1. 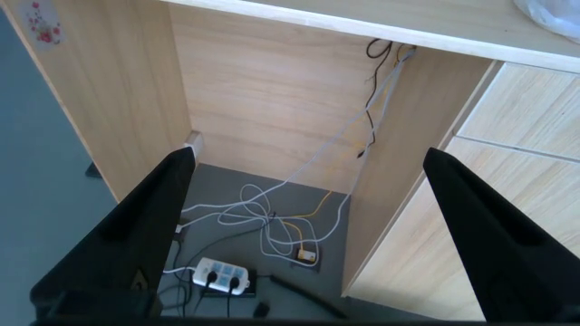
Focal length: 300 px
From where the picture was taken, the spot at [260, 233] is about 4.1 feet away.
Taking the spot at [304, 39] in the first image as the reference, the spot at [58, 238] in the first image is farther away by 1.0 feet.
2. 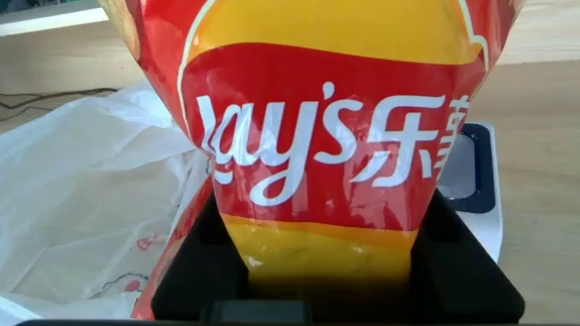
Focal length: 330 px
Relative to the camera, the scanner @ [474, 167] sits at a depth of 0.8 feet.
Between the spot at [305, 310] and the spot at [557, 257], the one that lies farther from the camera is the spot at [557, 257].
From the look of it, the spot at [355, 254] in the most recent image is 0.2 feet from the camera.
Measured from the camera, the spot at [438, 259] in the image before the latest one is 2.5 feet away.
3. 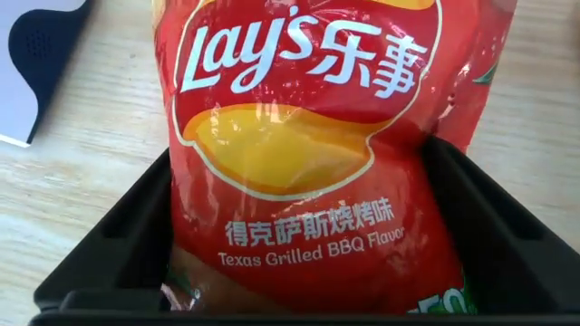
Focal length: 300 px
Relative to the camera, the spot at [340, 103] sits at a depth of 0.3 feet.
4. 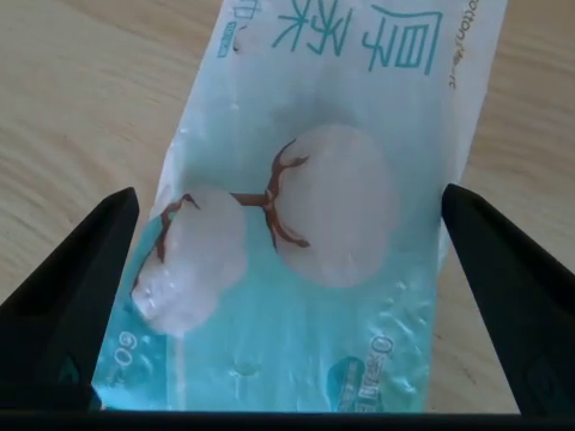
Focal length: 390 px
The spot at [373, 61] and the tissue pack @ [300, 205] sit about 0.2 feet from each other.
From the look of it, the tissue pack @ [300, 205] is 0.4 feet from the camera.
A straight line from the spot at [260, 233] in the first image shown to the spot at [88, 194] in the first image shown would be 2.6 feet long.
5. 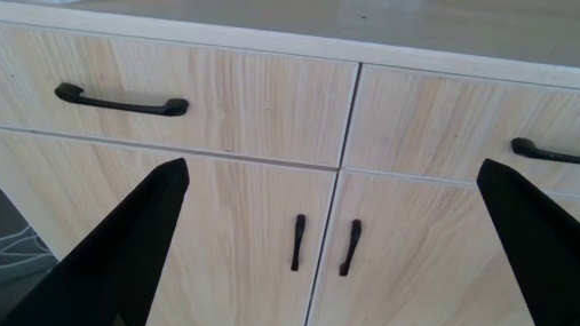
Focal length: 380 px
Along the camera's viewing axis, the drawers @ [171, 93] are 1.2 feet out.
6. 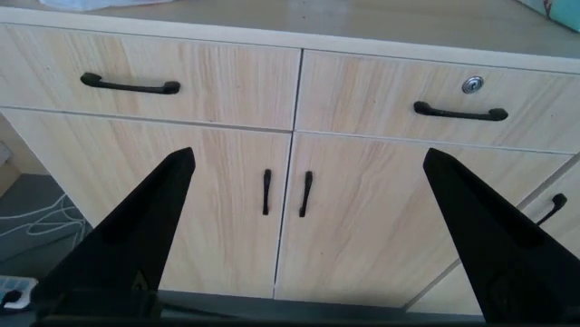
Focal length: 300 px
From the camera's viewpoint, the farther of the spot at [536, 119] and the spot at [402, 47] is the spot at [536, 119].
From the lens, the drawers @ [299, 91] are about 1.3 feet away.
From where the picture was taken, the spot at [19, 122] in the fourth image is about 0.7 feet away.
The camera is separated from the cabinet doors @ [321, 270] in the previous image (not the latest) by 1.8 feet.
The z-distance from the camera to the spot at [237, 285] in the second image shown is 0.2 feet.
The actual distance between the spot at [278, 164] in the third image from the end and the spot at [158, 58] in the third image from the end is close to 0.4 feet.
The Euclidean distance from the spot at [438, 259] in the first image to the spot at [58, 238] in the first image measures 4.5 feet.
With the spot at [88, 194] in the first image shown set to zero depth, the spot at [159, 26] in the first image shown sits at -1.5 feet.
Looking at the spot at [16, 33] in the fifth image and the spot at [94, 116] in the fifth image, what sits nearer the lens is the spot at [16, 33] in the fifth image.
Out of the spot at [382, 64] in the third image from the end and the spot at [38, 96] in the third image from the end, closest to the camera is the spot at [382, 64] in the third image from the end.
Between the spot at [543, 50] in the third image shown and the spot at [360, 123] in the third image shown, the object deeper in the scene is the spot at [543, 50] in the third image shown.
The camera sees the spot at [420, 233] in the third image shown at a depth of 0.3 feet.
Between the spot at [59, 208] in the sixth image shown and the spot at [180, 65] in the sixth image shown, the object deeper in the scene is the spot at [59, 208] in the sixth image shown.
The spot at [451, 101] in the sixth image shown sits 1.3 feet from the camera.
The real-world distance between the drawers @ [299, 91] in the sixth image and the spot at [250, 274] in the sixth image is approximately 2.0 feet.
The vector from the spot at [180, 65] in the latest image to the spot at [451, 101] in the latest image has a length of 1.1 feet.
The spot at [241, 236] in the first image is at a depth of 4.0 feet.
